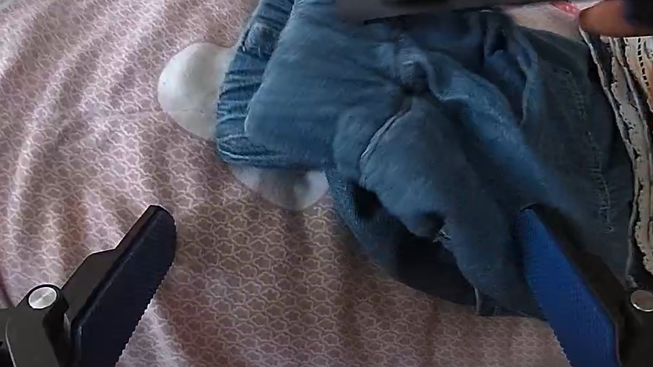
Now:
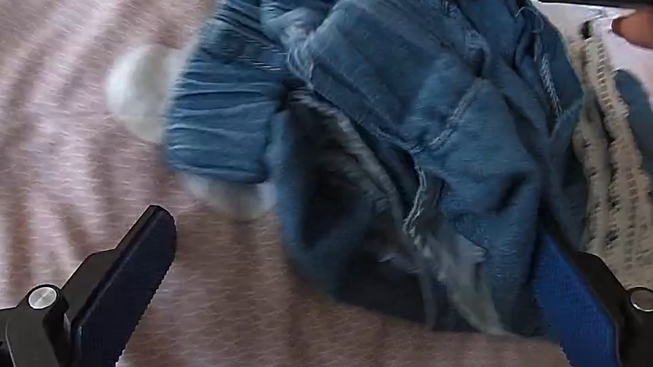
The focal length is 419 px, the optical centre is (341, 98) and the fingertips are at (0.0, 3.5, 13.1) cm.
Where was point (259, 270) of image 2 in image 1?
[309, 258]
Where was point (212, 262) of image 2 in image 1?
[264, 251]
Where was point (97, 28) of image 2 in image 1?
[145, 30]
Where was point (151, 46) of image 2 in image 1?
[199, 45]
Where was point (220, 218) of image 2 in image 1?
[272, 207]
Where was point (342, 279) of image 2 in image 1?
[397, 264]
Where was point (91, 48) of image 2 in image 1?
[140, 48]
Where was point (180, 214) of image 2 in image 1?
[232, 205]
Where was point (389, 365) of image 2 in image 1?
[439, 351]
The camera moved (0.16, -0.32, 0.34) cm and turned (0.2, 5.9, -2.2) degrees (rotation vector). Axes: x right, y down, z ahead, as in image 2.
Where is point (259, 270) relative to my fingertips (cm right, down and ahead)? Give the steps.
Same point in image 1: (309, 258)
Lens distortion: too large to triangulate
Depth by eye ≈ 12.2 cm
Right of the camera ≈ -2.6 cm
Down from the camera ≈ 5.4 cm
From the fingertips = (right, down, depth) - fingertips = (-2.6, 5.4, 12.2) - (0.0, 3.5, 13.1) = (-2.6, 1.9, -0.9) cm
Between the fingers? maybe
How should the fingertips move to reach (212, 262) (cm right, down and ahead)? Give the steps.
Same point in image 1: (264, 251)
Lens distortion: too large to triangulate
Depth by eye ≈ 11.6 cm
Right of the camera ≈ -3.9 cm
Down from the camera ≈ 5.0 cm
From the fingertips = (right, down, depth) - fingertips = (-3.9, 5.0, 11.6) - (0.0, 3.5, 13.1) = (-3.9, 1.5, -1.5) cm
Between the fingers? maybe
